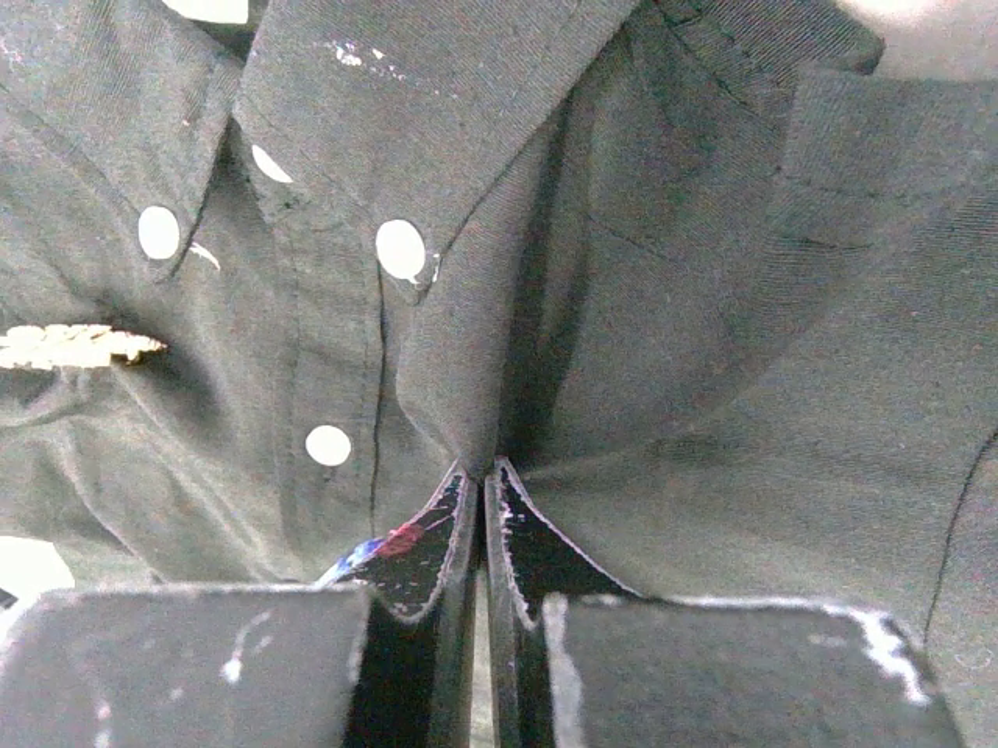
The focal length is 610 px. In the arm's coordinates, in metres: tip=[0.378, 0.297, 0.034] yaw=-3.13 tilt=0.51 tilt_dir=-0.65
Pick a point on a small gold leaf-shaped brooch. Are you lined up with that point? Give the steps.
Small gold leaf-shaped brooch: pixel (28, 346)
Going straight down, the gripper lands at: (486, 457)
Error right in the image ≈ -0.151 m
Error up in the image ≈ 0.002 m
Image right, in the arm's axes = (cos(yaw), sin(yaw)) = (cos(-3.13), sin(-3.13)) = (-1.000, -0.012)
Image up, in the arm's axes = (-sin(yaw), cos(yaw)) = (0.012, -1.000)
Move = error right × image right + error up × image up = -0.151 × (-1.000, -0.012) + 0.002 × (0.012, -1.000) = (0.151, 0.000) m
New position = tip + move = (0.378, 0.297) + (0.151, 0.000) = (0.529, 0.297) m
Distance to move = √(0.151² + 0.000²) = 0.151 m
Lined up (within 0.02 m)? 0.151 ≥ 0.02, so no
